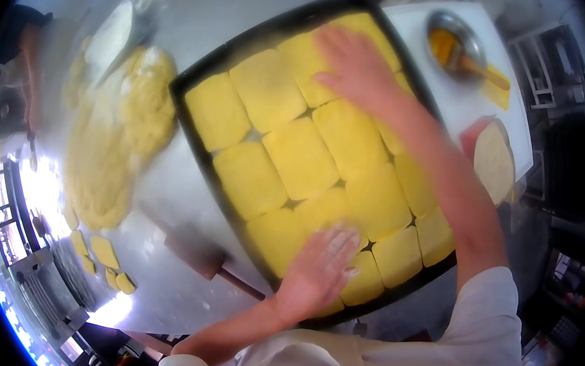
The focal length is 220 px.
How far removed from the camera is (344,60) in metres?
0.304

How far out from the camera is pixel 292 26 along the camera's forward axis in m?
0.298

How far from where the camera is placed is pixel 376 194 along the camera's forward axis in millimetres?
361

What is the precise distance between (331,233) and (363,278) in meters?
0.161

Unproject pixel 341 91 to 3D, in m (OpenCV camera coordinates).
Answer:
(0.080, -0.148, 0.321)

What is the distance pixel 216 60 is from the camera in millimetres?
309

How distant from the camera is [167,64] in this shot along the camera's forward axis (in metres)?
0.329

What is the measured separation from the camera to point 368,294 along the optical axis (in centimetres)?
39.7

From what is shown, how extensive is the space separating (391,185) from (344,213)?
0.098m

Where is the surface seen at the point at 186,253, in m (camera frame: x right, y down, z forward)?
(-0.210, 0.143, 0.373)

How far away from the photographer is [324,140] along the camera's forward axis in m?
0.353

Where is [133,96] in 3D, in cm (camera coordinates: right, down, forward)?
(-31.5, -16.0, 31.0)

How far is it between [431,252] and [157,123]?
2.020 ft

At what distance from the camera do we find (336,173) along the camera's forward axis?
1.185 feet

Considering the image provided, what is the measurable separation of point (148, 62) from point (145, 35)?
0.130 meters

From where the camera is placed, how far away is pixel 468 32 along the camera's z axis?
0.309 m

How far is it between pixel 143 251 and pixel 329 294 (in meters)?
0.464

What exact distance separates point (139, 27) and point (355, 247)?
65.0 cm
